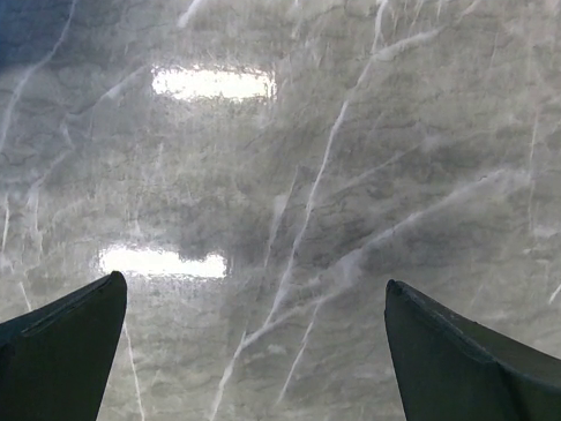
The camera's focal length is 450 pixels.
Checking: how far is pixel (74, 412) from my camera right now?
It's about 10.9cm away.

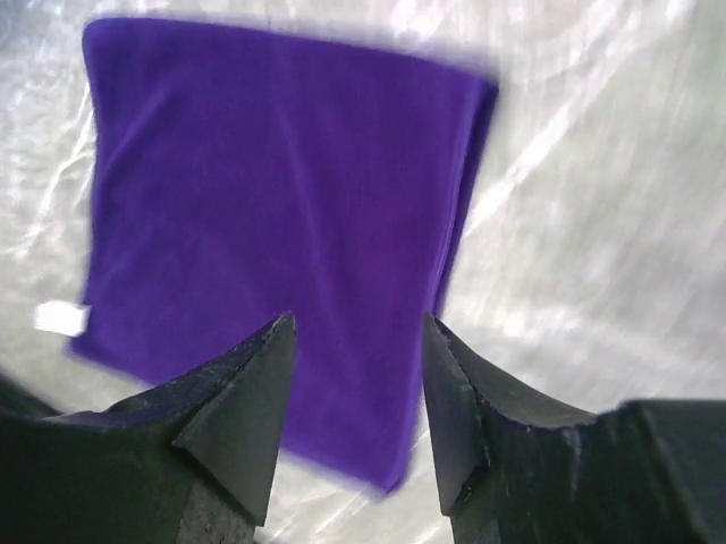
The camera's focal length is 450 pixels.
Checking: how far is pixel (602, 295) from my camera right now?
It's about 25.2cm away.

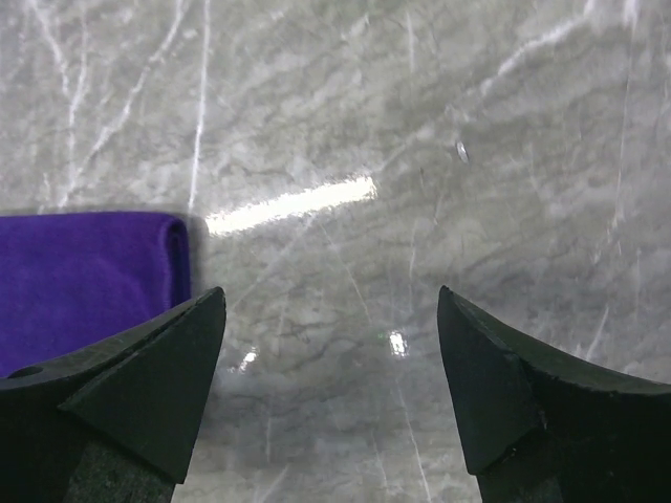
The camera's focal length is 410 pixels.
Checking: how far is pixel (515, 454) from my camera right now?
It's about 8.1cm away.

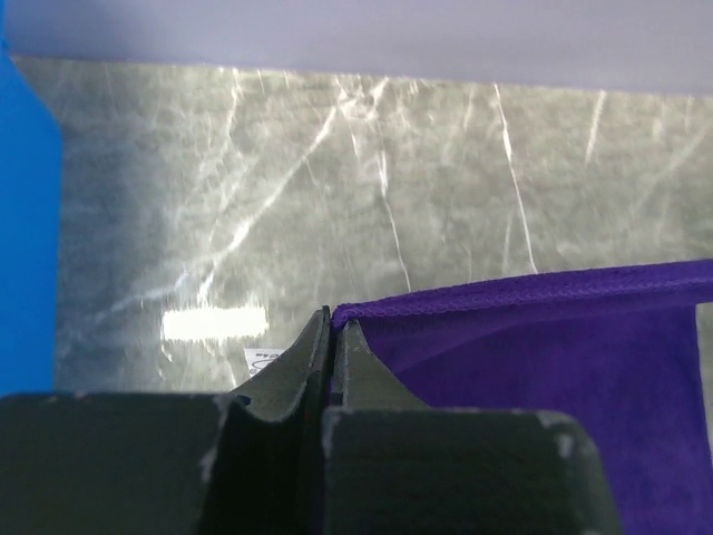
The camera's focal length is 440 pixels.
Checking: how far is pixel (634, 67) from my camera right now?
It's about 31.9cm away.

